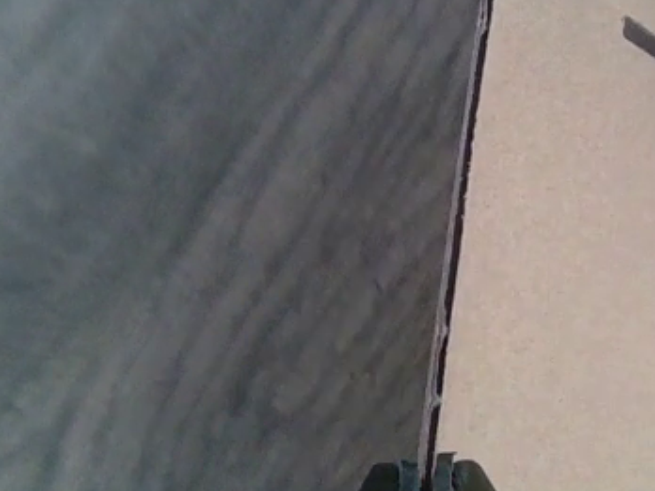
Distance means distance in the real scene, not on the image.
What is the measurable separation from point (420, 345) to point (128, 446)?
0.090 m

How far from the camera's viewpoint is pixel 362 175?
0.217 meters

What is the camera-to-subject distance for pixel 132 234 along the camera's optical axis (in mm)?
223

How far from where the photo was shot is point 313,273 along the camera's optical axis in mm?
218

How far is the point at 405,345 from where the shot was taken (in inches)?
8.49

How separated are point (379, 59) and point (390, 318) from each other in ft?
0.250

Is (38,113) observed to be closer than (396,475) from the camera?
No

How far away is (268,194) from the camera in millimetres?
219

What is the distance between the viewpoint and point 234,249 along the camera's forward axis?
22.0 centimetres

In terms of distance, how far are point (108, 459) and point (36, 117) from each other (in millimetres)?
102

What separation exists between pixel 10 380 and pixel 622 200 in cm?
17.8

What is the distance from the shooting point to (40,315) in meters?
0.225

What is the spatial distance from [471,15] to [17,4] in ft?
0.435

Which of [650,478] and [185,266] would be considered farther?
[185,266]

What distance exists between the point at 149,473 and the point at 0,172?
98 mm

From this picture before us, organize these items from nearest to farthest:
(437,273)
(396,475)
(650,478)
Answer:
(396,475) → (650,478) → (437,273)

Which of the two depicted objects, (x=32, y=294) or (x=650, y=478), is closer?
(x=650, y=478)

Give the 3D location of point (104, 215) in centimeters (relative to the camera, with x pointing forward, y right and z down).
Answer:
(22.4, -6.4, -0.9)

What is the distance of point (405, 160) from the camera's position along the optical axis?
0.215m

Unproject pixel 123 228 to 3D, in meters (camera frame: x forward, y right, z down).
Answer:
(0.223, -0.059, -0.005)

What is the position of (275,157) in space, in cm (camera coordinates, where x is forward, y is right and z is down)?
(21.9, -1.5, -2.6)

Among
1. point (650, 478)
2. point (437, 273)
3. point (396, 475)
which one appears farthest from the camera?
point (437, 273)

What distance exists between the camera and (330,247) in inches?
8.56
